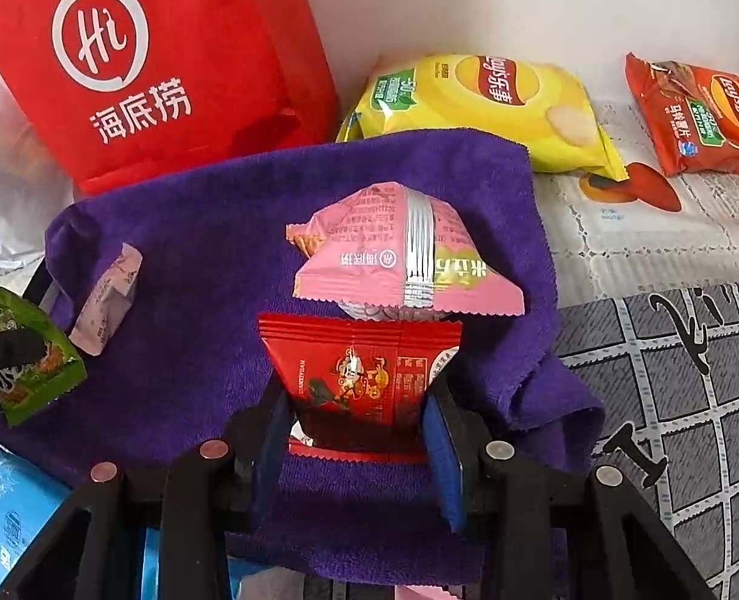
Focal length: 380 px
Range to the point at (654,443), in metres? 0.111 metres
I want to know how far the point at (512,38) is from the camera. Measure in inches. 9.3 inches
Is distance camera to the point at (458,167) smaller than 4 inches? nope
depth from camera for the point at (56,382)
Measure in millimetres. 144 millimetres
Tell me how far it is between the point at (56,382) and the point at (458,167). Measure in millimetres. 244 millimetres
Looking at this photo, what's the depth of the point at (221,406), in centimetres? 15.8 centimetres
